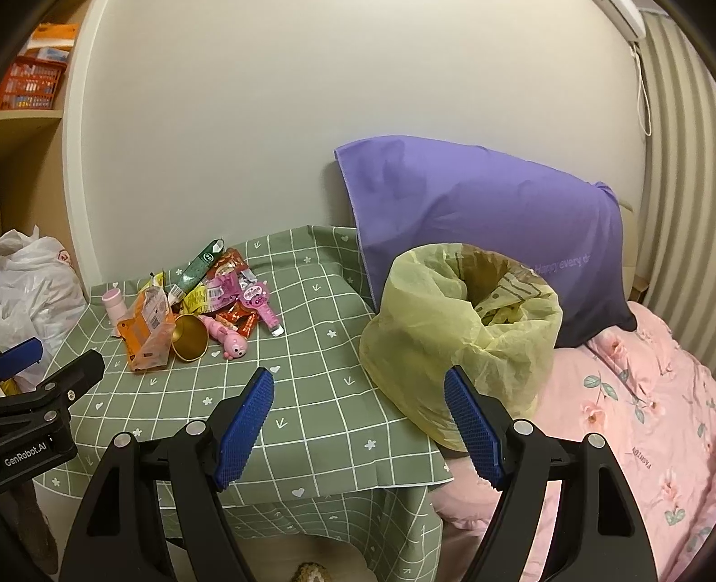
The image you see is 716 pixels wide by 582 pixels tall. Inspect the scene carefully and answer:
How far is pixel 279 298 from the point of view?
479 millimetres

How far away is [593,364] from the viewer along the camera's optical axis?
1.766 feet

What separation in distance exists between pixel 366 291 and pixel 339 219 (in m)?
0.167

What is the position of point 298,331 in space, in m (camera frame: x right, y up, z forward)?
(-0.095, -0.063, 0.433)

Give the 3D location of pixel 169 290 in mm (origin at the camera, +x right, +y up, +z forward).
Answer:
(-395, 4, 489)

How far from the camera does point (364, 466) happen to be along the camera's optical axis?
0.270 metres

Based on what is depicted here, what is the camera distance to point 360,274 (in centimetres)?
54.9

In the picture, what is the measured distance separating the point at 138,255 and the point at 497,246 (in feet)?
2.543

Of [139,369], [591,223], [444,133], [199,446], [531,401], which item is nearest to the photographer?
[199,446]

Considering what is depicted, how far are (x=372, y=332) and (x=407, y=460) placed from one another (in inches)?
6.33

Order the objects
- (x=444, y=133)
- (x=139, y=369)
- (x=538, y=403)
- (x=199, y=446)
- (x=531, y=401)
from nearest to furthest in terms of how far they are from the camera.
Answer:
(x=199, y=446) → (x=531, y=401) → (x=139, y=369) → (x=538, y=403) → (x=444, y=133)

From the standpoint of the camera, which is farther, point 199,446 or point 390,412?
point 390,412

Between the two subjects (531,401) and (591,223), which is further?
(591,223)

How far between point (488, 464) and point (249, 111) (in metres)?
0.593

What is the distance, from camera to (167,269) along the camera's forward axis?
0.506m

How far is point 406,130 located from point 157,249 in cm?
59.7

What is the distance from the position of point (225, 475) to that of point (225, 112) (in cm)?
57.4

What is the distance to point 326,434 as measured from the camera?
0.270m

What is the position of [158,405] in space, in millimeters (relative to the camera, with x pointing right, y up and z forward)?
(-262, -148, 275)

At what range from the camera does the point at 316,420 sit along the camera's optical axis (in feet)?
0.941

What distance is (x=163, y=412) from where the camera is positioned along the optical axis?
26.6cm

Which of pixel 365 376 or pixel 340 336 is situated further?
pixel 340 336

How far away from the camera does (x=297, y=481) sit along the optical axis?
0.258 metres
